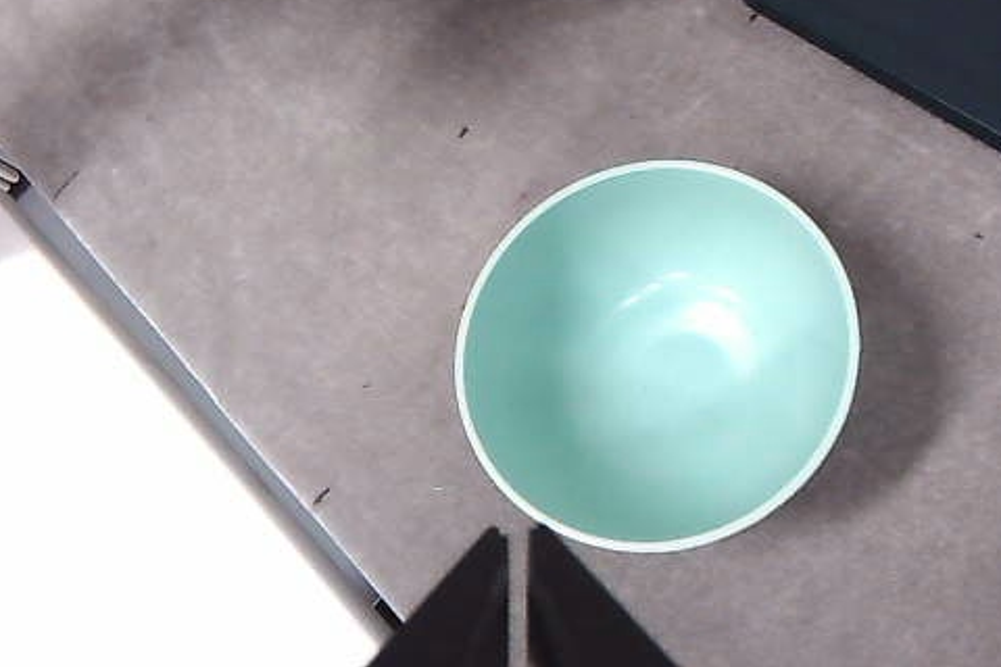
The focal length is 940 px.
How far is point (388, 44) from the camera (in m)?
0.419
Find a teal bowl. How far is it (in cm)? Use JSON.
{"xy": [655, 355], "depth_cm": 33.1}
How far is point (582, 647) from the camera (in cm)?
8.9
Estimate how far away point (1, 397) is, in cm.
43.6
